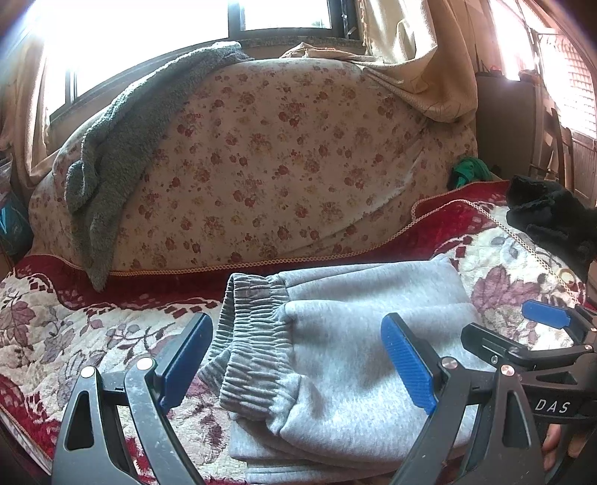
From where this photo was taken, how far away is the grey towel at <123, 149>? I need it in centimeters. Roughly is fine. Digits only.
41

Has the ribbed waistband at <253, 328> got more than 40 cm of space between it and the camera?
No

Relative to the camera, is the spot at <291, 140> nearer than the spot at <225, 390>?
No

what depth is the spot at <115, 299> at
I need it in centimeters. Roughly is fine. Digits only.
41

